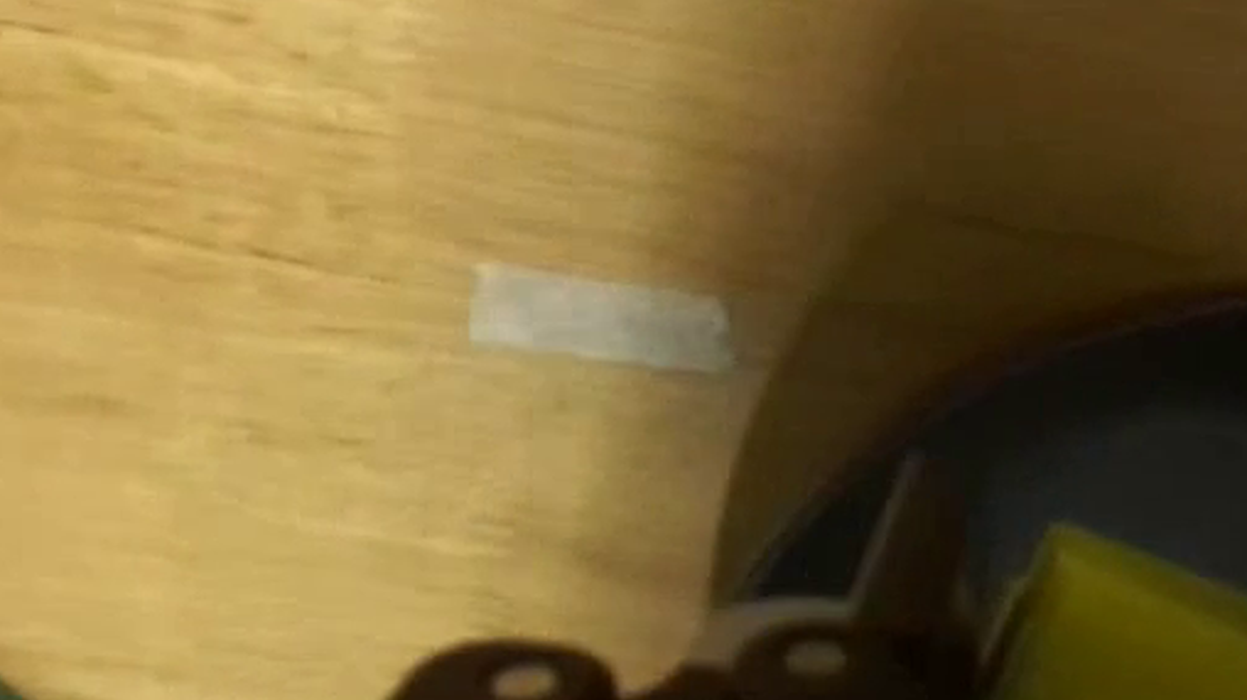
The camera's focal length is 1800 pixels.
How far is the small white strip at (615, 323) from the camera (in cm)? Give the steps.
Real span ≈ 4.2 cm
Endpoints: (469, 302), (732, 340)
Span in pixels = √((732 - 469)² + (340 - 302)²) = 266 px
Depth = focal length × real span / span in pixels = 1800 × 4.2 / 266 = 28.4 cm
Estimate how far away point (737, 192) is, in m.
0.28
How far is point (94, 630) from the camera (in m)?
0.30
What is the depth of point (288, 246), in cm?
28.1
